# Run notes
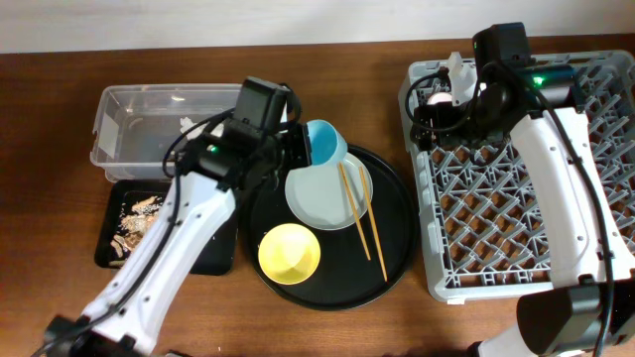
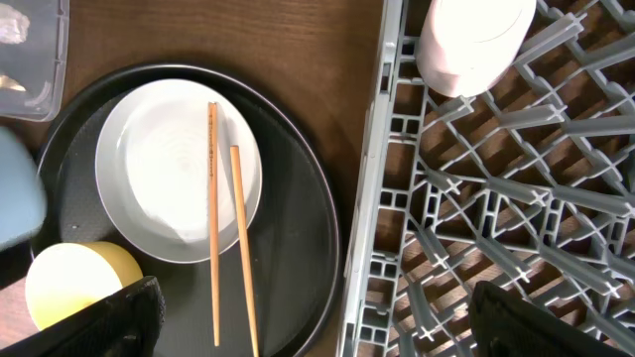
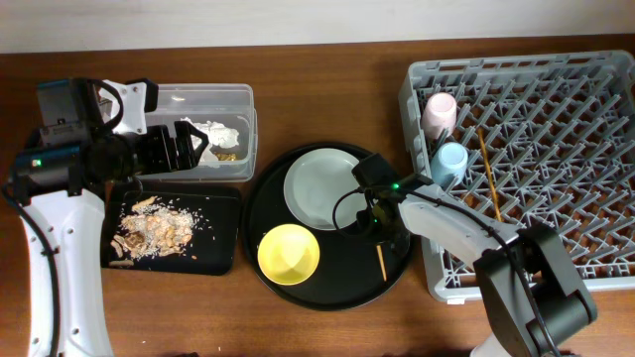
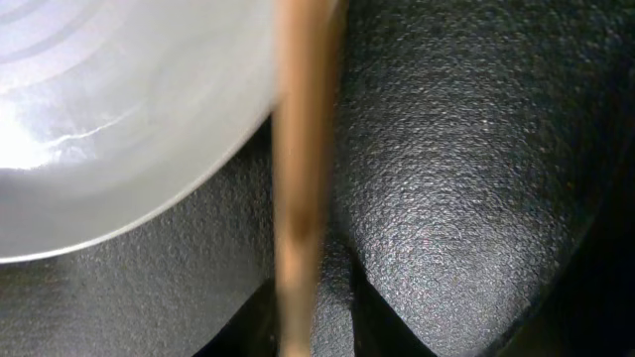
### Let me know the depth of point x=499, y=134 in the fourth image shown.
I'd estimate 0.078 m.

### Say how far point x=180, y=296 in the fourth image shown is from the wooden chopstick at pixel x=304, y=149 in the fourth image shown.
Approximately 0.063 m.

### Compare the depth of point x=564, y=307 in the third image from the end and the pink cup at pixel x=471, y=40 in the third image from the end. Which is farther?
Probably point x=564, y=307 in the third image from the end.

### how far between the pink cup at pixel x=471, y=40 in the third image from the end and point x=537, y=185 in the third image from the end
About 0.154 m, straight-line.

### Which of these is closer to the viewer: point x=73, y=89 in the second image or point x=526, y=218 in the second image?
Point x=526, y=218 in the second image, it seems.

